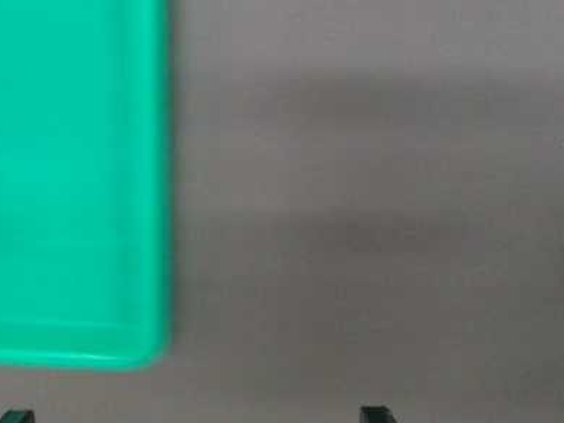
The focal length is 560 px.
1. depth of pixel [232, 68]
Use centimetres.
~38 centimeters
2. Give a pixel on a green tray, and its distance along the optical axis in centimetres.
[148, 171], 37 centimeters
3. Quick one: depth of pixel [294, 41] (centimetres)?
~38 centimeters
